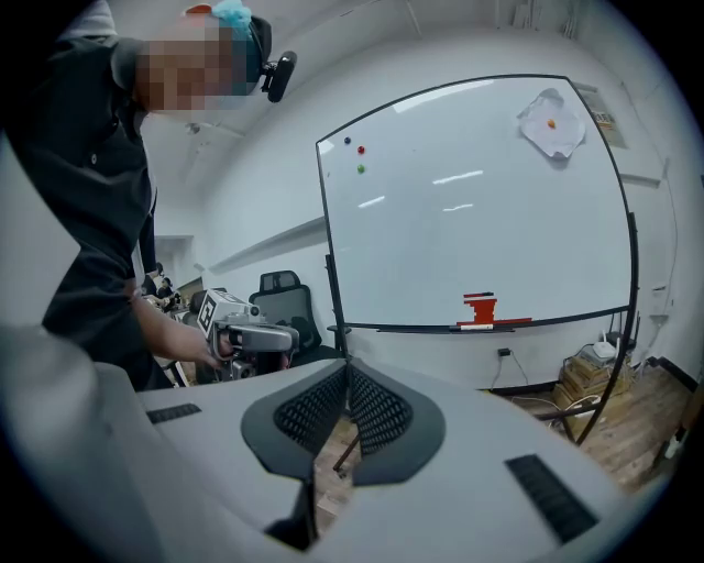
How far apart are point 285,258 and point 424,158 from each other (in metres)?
1.388

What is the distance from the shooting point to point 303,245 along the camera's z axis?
4.584ft

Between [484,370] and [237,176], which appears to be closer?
[484,370]

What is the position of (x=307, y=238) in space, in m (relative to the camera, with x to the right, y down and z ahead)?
(-0.381, -0.371, 1.360)

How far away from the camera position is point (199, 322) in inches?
9.09

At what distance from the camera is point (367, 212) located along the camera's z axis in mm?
610

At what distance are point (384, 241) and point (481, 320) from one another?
1.416ft

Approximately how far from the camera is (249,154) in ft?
4.937

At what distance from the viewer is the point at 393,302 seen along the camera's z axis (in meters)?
0.613

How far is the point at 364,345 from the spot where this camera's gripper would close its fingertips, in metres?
1.288

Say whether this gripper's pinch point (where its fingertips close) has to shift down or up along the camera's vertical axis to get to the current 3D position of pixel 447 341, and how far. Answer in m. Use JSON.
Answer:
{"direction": "down", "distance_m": 0.353}

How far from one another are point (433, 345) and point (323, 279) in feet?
3.184

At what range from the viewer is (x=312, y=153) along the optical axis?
3.734ft

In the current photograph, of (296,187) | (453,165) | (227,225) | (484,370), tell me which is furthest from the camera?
(227,225)

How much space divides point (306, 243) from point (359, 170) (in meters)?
0.895

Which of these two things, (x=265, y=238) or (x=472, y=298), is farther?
(x=265, y=238)

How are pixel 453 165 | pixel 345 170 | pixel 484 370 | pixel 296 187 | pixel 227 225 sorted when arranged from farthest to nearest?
pixel 227 225 → pixel 296 187 → pixel 484 370 → pixel 345 170 → pixel 453 165

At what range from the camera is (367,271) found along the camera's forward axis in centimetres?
65.0

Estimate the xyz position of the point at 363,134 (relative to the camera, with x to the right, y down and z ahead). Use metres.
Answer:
(0.046, -0.608, 0.554)

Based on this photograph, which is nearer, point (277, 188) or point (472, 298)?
point (472, 298)

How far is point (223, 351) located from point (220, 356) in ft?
0.033

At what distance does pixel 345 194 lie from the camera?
2.109ft

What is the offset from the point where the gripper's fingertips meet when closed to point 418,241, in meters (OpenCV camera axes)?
(0.232, -0.191, 0.429)

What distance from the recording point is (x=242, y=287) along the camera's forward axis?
6.510 ft

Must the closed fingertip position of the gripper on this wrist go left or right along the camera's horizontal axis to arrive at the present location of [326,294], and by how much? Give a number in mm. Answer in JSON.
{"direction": "left", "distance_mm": 209}

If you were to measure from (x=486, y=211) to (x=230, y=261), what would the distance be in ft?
8.749

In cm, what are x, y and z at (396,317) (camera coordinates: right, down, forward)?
(16.8, 13.5, 61.2)
